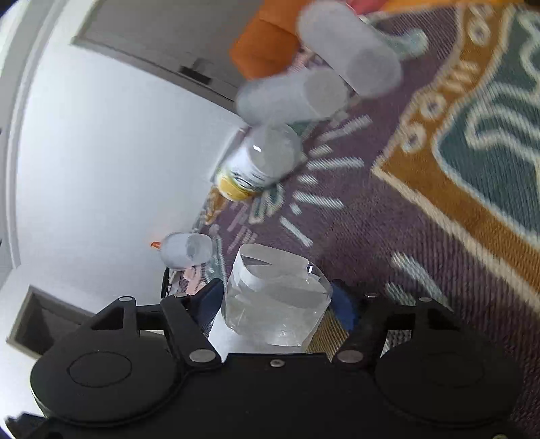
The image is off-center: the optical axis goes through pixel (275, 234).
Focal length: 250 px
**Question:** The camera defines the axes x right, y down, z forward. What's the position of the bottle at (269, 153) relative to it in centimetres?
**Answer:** (-0.8, -7.5, 25.7)

